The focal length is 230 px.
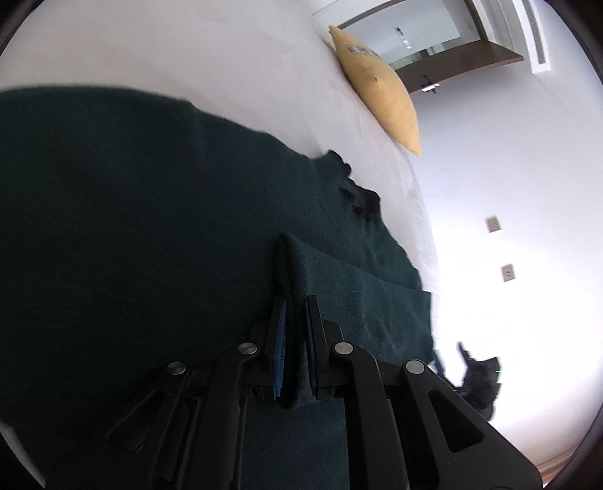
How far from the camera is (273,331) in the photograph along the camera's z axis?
3.61 inches

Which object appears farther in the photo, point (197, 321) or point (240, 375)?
point (197, 321)

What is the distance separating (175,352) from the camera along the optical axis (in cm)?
8.1

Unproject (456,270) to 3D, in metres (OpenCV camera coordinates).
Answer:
(1.255, 0.211, 1.571)

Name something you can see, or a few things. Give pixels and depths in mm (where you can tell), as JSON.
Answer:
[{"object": "white bed", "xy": [226, 56]}, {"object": "dark green garment", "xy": [150, 225], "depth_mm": 86}, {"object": "yellow pillow", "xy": [380, 90]}]

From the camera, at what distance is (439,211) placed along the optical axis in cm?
181.9

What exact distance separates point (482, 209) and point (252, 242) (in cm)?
211.4

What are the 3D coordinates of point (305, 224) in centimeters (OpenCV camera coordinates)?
(0.4, -1.4, 16.5)

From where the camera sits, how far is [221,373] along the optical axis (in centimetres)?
6.4

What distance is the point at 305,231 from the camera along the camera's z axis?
0.163 metres

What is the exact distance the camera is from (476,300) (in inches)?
54.08

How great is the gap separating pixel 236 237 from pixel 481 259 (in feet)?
6.446

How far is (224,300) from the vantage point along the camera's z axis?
0.105m

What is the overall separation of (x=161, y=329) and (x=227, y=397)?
0.148ft

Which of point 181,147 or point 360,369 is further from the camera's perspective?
point 181,147

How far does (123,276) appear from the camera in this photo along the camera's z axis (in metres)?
0.073

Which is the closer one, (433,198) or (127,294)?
(127,294)
